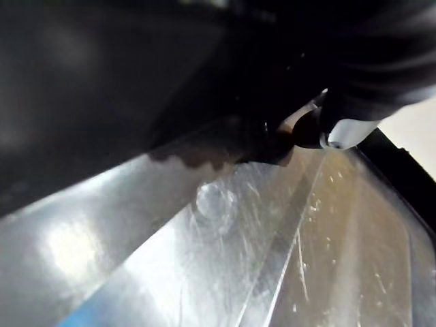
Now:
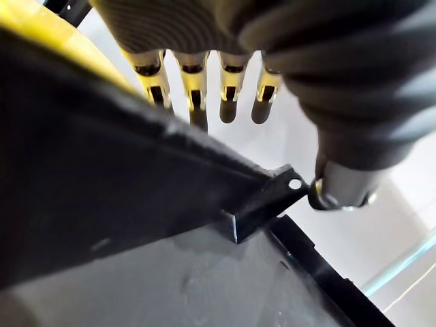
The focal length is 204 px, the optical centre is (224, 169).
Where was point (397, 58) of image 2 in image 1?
on the gripper
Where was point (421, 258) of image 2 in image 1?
out of view
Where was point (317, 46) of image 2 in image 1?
on the gripper
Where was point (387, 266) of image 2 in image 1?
out of view
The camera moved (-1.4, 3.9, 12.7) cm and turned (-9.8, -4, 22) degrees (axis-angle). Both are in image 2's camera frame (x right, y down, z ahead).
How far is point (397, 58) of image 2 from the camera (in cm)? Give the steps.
Match in image 1: it moves with the camera, so can't triangulate
Depth by eye ≈ 4.4 cm
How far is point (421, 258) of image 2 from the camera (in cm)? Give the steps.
Match in image 1: out of view, so can't triangulate
Depth by eye ≈ 55.2 cm
